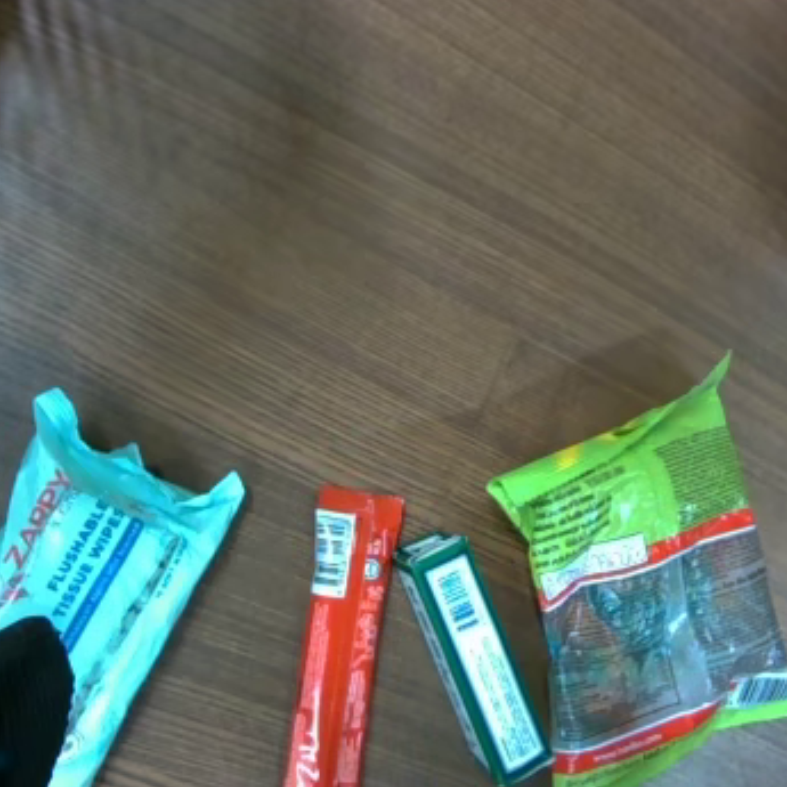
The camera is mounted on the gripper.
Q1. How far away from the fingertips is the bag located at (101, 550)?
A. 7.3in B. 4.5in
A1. A

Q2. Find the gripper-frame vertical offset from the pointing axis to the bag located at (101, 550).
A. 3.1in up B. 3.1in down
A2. B

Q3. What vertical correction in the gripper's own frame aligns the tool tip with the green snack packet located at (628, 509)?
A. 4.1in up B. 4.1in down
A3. B

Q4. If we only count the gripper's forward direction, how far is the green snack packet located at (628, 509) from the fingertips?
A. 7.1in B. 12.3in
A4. A

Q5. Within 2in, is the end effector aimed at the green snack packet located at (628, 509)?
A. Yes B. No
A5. B

